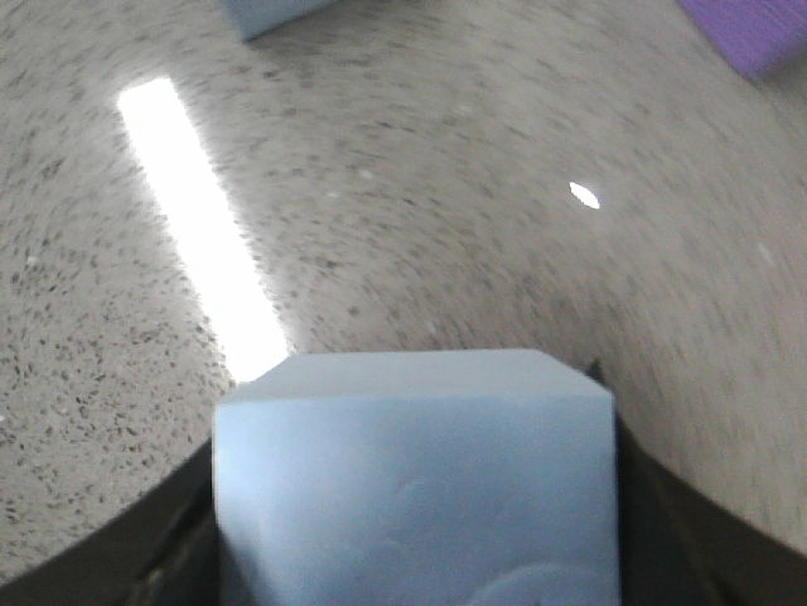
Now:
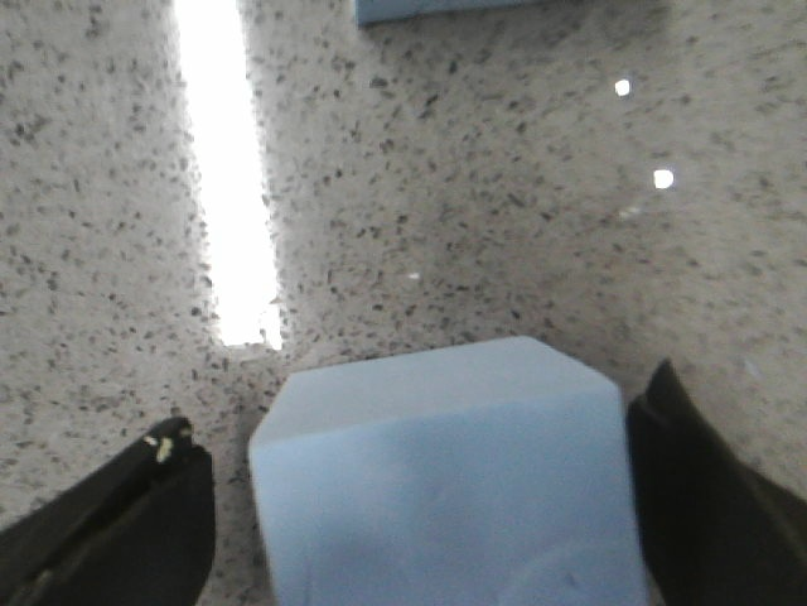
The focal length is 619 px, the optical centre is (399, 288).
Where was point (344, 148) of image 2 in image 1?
[259, 124]
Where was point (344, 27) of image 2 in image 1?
[235, 46]
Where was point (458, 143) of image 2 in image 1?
[334, 99]
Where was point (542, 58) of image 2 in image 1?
[373, 28]
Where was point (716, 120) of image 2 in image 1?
[502, 35]
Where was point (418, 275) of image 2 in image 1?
[333, 195]
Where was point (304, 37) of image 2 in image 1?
[211, 60]
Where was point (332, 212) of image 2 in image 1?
[263, 169]
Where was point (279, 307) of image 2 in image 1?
[246, 242]
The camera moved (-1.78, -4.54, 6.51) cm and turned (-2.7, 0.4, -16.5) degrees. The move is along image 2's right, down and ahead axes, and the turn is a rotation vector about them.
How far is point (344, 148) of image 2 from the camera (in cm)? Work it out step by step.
Match in image 1: (259, 124)
Lens distortion: small
With the camera's turn undone = (259, 124) rotated by (2.7, -0.4, 16.5) degrees = (310, 58)
Disparity in y = 58 − 148 = -90 px
Pixels from centre = 58 − 288 = -230 px
Depth = (focal length × move down − pixels from centre × move ahead) / disparity = (619 × (-4.54) − (-230) × 6.51) / (-90) = (-2810.26 − (-1497.3)) / (-90) = -1312.96 / (-90) = 14.6 cm
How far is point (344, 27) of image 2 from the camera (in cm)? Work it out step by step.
Match in image 1: (235, 46)
Lens distortion: small
With the camera's turn undone = (235, 46) rotated by (2.7, -0.4, 16.5) degrees = (308, -27)
Disparity in y = -27 − 27 = -54 px
Pixels from centre = -27 − 288 = -315 px
Depth = (focal length × move down − pixels from centre × move ahead) / disparity = (619 × (-4.54) − (-315) × 6.51) / (-54) = (-2810.26 − (-2050.65)) / (-54) = -759.61 / (-54) = 14.1 cm
